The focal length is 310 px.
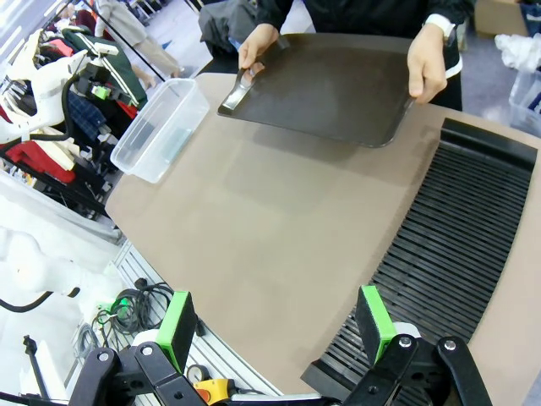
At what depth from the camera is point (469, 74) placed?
4.950ft

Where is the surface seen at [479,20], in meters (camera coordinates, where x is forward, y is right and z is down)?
(1.469, 1.449, -1.308)

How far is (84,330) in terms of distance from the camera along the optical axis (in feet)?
3.059

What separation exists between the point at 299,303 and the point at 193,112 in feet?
2.008

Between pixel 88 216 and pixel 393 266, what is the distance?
2.799 meters

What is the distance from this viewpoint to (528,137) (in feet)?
1.301

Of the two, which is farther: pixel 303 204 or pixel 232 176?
pixel 232 176

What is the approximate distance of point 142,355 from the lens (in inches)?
3.66

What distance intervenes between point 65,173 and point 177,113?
5.223 feet

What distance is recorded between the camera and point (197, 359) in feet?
2.303

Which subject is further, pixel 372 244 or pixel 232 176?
pixel 232 176

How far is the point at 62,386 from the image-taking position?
71.7cm

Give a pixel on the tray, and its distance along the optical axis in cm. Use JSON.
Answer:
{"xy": [330, 80], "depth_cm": 53.6}

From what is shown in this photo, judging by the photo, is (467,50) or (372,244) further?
(467,50)

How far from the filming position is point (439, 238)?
410 millimetres

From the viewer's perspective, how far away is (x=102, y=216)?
2549 millimetres

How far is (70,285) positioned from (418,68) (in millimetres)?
1005

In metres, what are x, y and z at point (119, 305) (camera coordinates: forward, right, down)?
(0.869, -0.488, 0.311)
